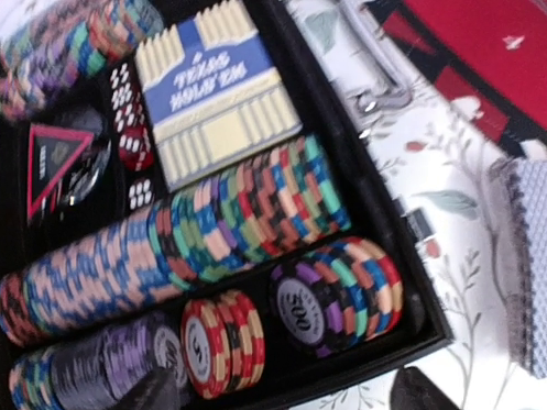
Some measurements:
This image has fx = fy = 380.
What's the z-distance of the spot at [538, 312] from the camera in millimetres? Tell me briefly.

It's about 108 millimetres away.

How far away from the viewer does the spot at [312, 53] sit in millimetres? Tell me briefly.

I'd estimate 154 millimetres.

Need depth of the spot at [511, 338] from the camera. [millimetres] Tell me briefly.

I'd estimate 127 millimetres.

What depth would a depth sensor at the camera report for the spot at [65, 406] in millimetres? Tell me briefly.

About 130 millimetres from the camera.

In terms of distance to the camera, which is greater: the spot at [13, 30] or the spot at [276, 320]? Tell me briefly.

The spot at [13, 30].

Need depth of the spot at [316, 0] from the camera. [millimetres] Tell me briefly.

It's 206 millimetres away.

